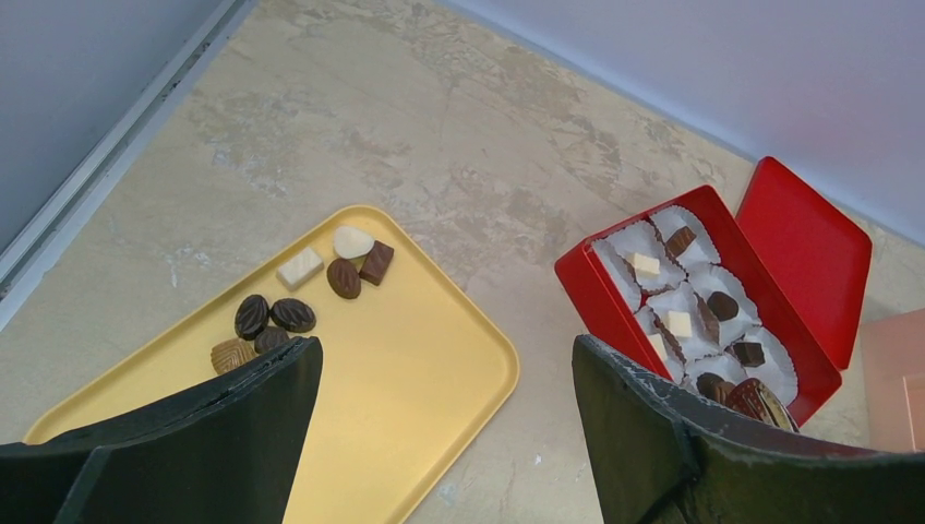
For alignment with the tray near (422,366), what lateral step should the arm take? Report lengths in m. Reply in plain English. For the fingers to line up with the tray near (422,366), the hand should shift 0.032 m to the left.
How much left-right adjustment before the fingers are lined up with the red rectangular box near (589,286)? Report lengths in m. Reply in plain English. With respect to the gripper tips, the lateral displacement of the red rectangular box near (589,286) is 0.122 m to the right.
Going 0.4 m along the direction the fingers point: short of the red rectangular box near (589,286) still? No
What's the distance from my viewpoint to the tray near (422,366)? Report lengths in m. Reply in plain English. From the lens, the tray near (422,366) is about 0.399 m away.
